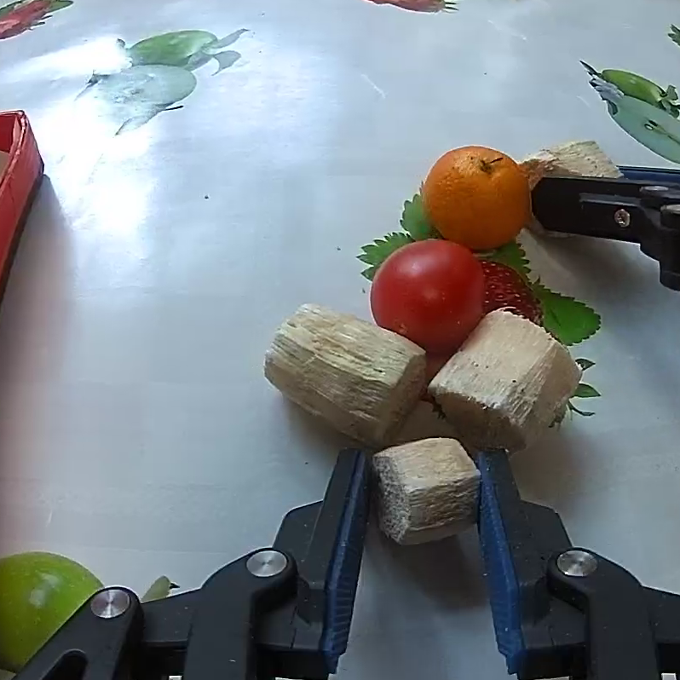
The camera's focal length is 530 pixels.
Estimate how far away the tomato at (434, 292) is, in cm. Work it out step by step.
True size ≈ 3.0 cm
Opposite edges: (382, 265), (480, 317)
Size in pixels = sqrt((480 - 382)^2 + (317 - 265)^2) = 111 px
Depth = focal length * true size / size in pixels = 530 * 3.0 / 111 = 14.3 cm
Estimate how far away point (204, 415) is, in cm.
13.1
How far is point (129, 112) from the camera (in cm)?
19.0
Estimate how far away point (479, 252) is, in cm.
18.0
